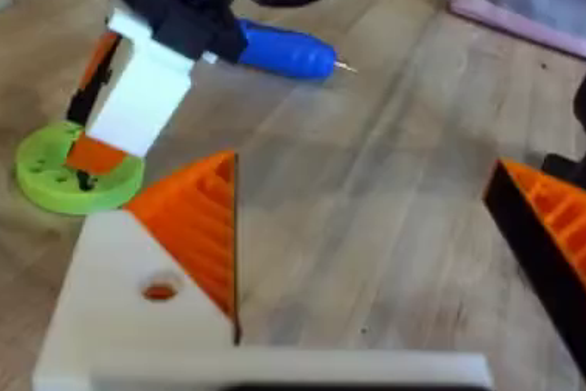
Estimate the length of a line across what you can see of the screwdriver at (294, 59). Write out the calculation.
Real size ≈ 4.4 cm
Opposite edges: (291, 76), (301, 32)
Size in pixels = √((301 − 291)² + (76 − 32)²) = 45 px
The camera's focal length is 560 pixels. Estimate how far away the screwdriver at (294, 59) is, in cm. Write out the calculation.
Depth = focal length × real size ÷ size in pixels = 560 × 4.4 ÷ 45 = 54.8 cm
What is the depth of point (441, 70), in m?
0.672
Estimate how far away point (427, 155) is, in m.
0.518
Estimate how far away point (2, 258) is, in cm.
34.4
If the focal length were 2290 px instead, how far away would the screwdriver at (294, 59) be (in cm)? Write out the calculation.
Depth = focal length × real size ÷ size in pixels = 2290 × 4.4 ÷ 45 = 223.9 cm
